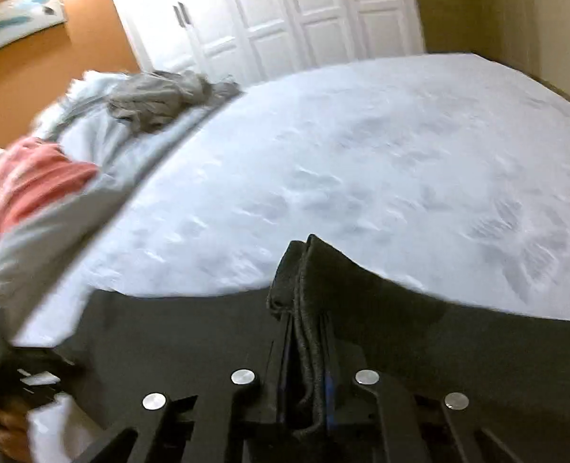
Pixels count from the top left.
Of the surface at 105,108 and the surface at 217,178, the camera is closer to the surface at 217,178.
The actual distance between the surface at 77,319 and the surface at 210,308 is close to 28.5 cm.
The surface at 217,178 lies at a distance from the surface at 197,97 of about 79.2 cm.
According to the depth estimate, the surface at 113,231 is 59.4 cm from the camera.
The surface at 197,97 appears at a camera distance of 117.0 cm.
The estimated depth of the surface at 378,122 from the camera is 57.2 cm.
